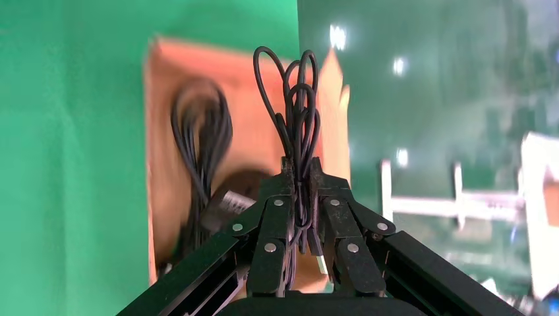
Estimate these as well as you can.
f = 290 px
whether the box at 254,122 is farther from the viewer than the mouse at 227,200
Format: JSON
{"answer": true}
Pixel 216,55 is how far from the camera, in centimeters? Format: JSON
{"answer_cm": 27.9}
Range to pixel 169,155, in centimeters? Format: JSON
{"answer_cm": 28.3}
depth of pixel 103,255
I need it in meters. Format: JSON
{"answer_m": 0.248}
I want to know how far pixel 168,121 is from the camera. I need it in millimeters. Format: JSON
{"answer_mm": 284}
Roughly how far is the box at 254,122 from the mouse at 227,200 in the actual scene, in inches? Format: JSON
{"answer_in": 4.0}
